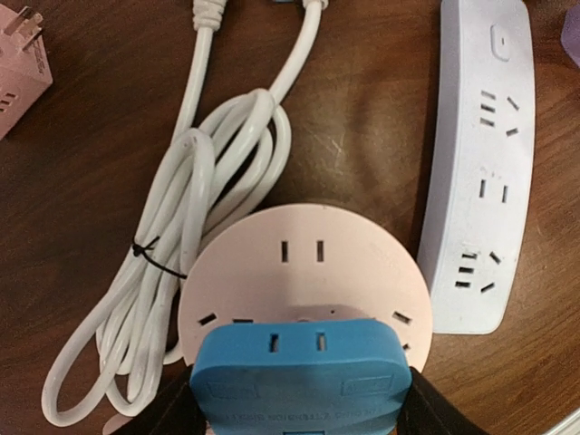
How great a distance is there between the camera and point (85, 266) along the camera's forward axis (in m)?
0.143

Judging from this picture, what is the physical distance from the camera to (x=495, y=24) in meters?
0.100

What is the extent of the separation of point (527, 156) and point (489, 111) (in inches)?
1.10

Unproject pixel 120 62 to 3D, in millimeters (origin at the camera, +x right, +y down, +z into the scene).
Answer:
(-96, -89, 130)

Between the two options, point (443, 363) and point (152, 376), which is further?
point (443, 363)

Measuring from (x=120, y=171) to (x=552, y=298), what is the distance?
265 mm

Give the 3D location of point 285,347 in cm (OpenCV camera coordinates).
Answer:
(-0.3, 3.3, 7.8)

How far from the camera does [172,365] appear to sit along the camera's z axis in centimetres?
14.9

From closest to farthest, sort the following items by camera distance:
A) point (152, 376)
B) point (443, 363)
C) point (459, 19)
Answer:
point (459, 19) < point (152, 376) < point (443, 363)

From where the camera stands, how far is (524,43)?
0.101 metres

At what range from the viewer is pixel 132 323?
127mm

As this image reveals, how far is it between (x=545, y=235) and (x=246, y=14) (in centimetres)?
20.6

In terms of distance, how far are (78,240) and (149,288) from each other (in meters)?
0.064

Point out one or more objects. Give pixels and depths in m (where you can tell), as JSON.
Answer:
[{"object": "blue plug", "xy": [299, 372], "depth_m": 0.073}, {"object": "white cord coil", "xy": [182, 236]}, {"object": "round pink socket", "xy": [304, 263], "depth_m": 0.109}]

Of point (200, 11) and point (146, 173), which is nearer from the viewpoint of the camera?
point (200, 11)

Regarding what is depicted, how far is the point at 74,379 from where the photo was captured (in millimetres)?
153

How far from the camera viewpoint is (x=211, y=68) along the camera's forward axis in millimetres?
131

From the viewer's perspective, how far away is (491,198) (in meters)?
0.110
